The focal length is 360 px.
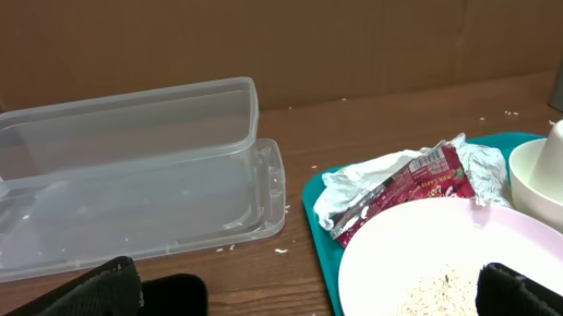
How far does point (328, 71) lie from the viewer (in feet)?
1.932

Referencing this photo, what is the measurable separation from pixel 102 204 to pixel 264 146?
22.5 cm

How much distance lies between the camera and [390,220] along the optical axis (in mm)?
302

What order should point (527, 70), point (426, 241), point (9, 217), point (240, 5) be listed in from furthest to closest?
point (527, 70) > point (240, 5) > point (9, 217) > point (426, 241)

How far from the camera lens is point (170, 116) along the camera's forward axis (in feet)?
1.507

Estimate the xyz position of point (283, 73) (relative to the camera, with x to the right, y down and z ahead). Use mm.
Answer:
(4, -140, 588)

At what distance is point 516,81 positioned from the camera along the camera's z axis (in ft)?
1.901

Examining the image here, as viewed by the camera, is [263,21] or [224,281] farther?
[263,21]

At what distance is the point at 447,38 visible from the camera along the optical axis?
57.0cm

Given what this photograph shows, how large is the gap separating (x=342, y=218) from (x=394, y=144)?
200 mm

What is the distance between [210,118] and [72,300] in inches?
15.67

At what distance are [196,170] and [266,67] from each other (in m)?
0.320

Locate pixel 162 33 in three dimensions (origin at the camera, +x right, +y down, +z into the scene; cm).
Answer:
(-17.9, -18.9, 54.6)

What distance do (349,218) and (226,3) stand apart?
1.263 ft

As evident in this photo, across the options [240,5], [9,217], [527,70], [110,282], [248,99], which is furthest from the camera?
[527,70]

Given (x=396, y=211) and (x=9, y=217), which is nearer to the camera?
(x=396, y=211)

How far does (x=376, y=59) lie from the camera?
582 mm

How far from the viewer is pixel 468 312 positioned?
0.242m

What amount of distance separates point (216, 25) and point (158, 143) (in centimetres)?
20.2

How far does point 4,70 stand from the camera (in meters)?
0.566

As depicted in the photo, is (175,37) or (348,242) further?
(175,37)

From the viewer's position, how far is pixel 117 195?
0.321 m

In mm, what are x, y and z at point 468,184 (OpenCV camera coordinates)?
(173, 25, 315)
